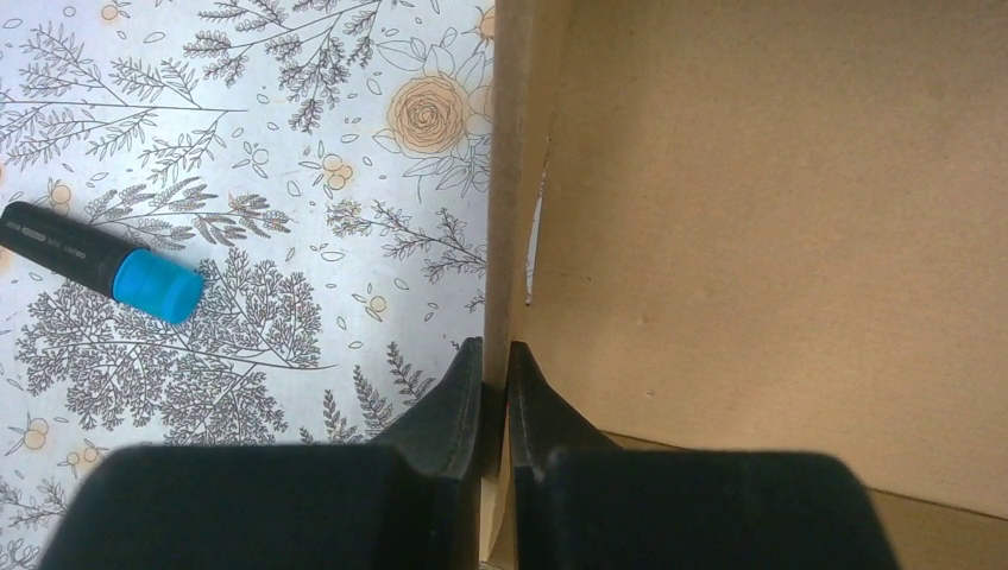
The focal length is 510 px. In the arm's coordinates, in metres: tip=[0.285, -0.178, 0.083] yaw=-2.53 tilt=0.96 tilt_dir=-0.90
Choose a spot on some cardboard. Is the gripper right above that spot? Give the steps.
Cardboard: pixel (768, 311)
Where the gripper would land: (516, 348)
Offset right in the picture ≈ 0.094 m
Offset up in the picture ≈ 0.014 m
Picture right, in the arm's axes = (cos(yaw), sin(yaw)) = (cos(-2.53), sin(-2.53)) = (-0.819, -0.574)
Picture up, in the arm's axes = (-sin(yaw), cos(yaw)) = (0.574, -0.819)
Move = offset right × picture right + offset up × picture up = 0.094 × (-0.819, -0.574) + 0.014 × (0.574, -0.819) = (-0.069, -0.065) m
Goal = tip + move = (0.285, -0.178) + (-0.069, -0.065) = (0.216, -0.243) m
Distance to move = √((-0.069)² + (-0.065)²) = 0.095 m
Lined up (within 0.02 m)? 0.095 ≥ 0.02, so no
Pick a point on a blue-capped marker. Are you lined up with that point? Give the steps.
Blue-capped marker: pixel (102, 261)
Where the gripper would land: (516, 348)
Offset right in the picture ≈ -0.190 m
Offset up in the picture ≈ 0.039 m
Picture right, in the arm's axes = (cos(yaw), sin(yaw)) = (cos(-2.53), sin(-2.53)) = (-0.819, -0.574)
Picture up, in the arm's axes = (-sin(yaw), cos(yaw)) = (0.574, -0.819)
Move = offset right × picture right + offset up × picture up = -0.190 × (-0.819, -0.574) + 0.039 × (0.574, -0.819) = (0.178, 0.077) m
Goal = tip + move = (0.285, -0.178) + (0.178, 0.077) = (0.463, -0.101) m
Distance to move = √(0.178² + 0.077²) = 0.194 m
Lined up (within 0.02 m)? 0.194 ≥ 0.02, so no
